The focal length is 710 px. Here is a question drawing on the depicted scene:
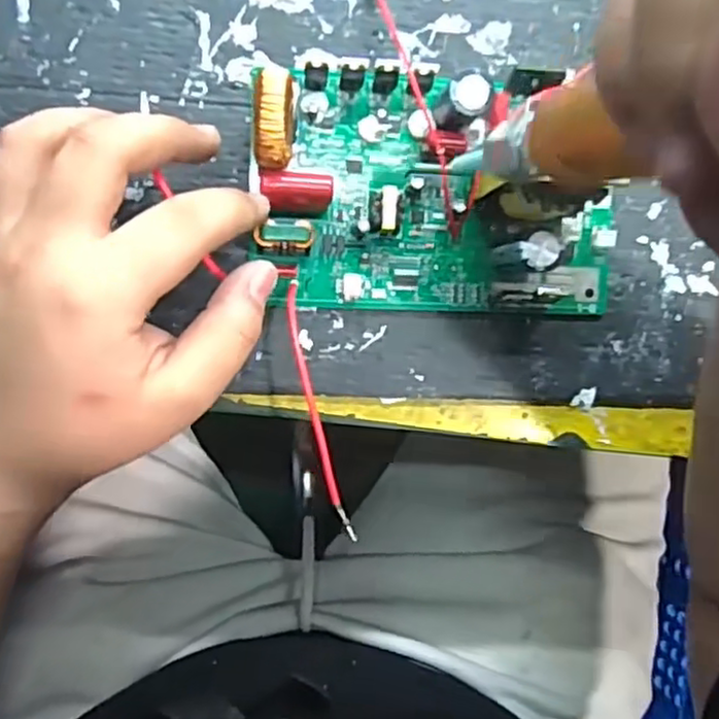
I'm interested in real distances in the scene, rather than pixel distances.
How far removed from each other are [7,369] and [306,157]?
13.6cm

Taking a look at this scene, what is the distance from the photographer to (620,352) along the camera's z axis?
0.308 meters

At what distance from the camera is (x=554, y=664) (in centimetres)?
42.1

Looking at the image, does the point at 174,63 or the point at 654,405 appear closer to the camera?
the point at 174,63

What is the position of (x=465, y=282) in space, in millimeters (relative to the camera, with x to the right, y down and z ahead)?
(44, -32, 294)

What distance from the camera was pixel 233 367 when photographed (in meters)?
0.248

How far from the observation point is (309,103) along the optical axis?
0.278 meters

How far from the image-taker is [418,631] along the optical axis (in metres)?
0.427

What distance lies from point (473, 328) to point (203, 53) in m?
0.154

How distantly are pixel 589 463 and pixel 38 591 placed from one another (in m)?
0.356

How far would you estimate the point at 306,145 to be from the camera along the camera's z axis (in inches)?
11.05

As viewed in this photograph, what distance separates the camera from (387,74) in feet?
0.902

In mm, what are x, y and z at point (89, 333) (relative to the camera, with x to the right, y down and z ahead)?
(-81, -8, 212)

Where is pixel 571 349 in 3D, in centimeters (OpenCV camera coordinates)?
(9.2, -0.4, 30.6)

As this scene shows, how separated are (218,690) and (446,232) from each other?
0.260 metres

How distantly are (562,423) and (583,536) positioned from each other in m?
0.176

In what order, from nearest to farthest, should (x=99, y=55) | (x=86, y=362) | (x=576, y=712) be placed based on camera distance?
(x=86, y=362)
(x=99, y=55)
(x=576, y=712)

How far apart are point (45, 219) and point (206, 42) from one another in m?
0.106

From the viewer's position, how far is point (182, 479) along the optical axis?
1.625 ft

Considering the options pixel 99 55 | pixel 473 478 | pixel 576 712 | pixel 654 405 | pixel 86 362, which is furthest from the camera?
pixel 473 478

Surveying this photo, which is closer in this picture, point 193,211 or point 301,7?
point 193,211

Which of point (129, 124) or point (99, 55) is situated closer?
point (129, 124)

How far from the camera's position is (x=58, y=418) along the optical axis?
22.6cm
